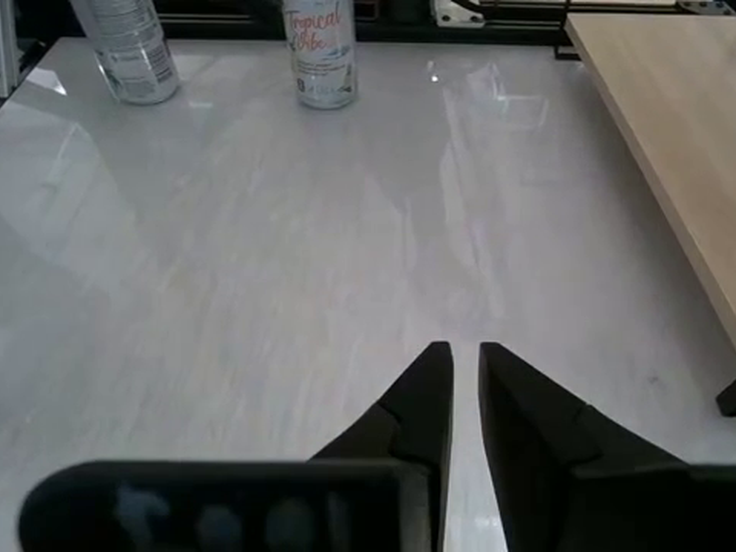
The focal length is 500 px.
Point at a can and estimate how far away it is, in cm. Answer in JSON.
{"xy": [319, 29], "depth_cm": 38.6}
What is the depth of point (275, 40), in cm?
52.0
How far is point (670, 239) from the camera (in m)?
0.360
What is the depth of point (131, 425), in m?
0.255
